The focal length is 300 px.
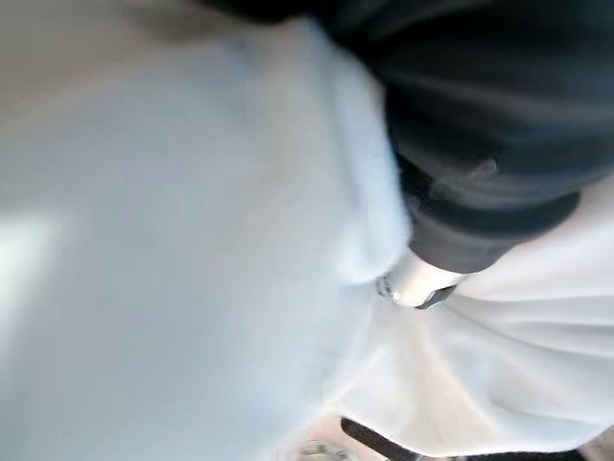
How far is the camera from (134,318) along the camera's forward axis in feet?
0.20

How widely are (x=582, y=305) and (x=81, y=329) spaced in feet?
0.40

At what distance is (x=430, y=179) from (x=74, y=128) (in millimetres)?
71

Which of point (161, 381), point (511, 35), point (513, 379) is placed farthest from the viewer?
point (513, 379)

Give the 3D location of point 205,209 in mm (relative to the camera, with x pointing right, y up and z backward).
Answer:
(-22, 7, -62)

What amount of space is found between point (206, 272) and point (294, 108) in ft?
0.13

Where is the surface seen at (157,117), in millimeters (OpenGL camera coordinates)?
(-29, 25, -58)

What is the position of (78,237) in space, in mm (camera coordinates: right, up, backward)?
(-44, 1, -56)

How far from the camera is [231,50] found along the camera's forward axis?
2.28 inches

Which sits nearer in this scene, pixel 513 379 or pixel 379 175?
pixel 379 175

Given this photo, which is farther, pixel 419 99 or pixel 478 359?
pixel 478 359

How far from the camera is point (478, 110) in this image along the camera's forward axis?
0.05 meters

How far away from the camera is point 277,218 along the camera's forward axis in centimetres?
6.6

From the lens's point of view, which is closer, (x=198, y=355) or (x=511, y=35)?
(x=511, y=35)

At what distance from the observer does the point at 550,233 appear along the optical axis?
2.94 inches

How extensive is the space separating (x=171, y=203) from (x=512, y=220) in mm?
75

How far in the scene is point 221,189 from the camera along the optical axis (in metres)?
0.06

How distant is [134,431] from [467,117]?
0.299ft

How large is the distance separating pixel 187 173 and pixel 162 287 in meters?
0.02

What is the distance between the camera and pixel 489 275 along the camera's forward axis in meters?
0.09

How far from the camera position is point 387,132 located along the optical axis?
0.215 feet

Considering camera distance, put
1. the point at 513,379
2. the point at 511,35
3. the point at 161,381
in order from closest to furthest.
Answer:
1. the point at 511,35
2. the point at 161,381
3. the point at 513,379

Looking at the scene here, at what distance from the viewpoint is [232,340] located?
0.07 metres
